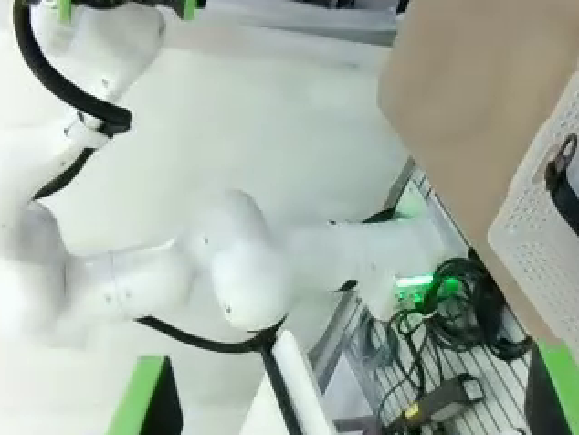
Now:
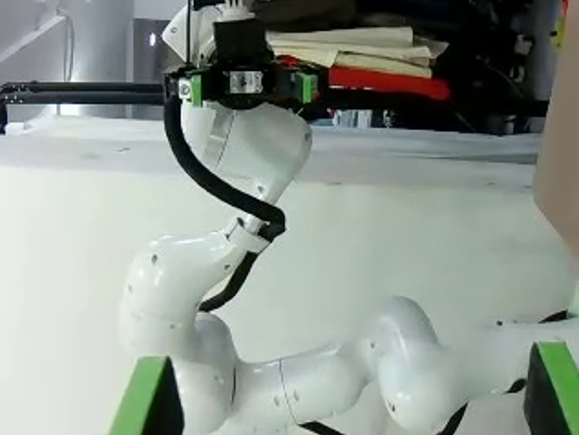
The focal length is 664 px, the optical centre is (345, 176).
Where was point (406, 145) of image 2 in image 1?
[231, 10]
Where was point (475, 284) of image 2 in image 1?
[290, 156]
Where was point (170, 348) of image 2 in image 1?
[4, 249]
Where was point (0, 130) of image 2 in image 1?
out of view
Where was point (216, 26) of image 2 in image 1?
out of view
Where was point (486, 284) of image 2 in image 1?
[301, 157]
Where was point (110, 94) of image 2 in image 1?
out of view
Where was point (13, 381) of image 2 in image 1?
out of view
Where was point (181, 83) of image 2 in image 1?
out of view
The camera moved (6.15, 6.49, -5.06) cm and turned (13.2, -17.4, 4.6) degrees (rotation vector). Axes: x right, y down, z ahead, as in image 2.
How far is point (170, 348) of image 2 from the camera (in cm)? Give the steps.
Match in image 1: (4, 249)
Lens distortion: too large to triangulate
Estimated depth: about 86.1 cm
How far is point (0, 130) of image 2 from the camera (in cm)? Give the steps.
Match in image 1: out of view, so can't triangulate
Estimated depth: about 211.9 cm
